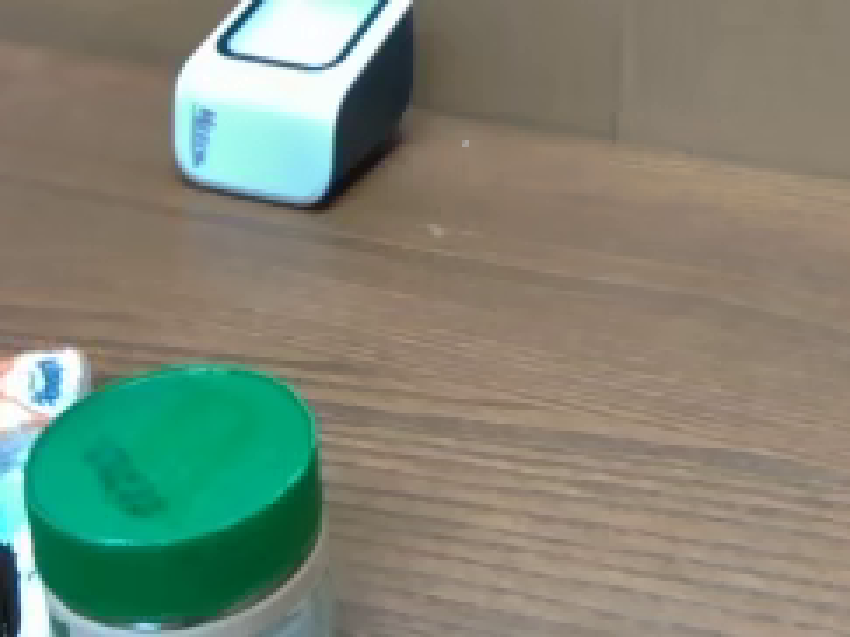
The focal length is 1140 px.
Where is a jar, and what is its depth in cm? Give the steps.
Location: (176, 463)
Edges: (45, 593), (324, 567)
Apparent size = √((324 − 45)² + (593 − 567)²) = 280 px
True size ≈ 5.9 cm
Distance from the camera = focal length × true size / apparent size = 1140 × 5.9 / 280 = 24.0 cm
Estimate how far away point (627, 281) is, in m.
0.510
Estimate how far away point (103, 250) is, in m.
0.508
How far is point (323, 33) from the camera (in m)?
0.572
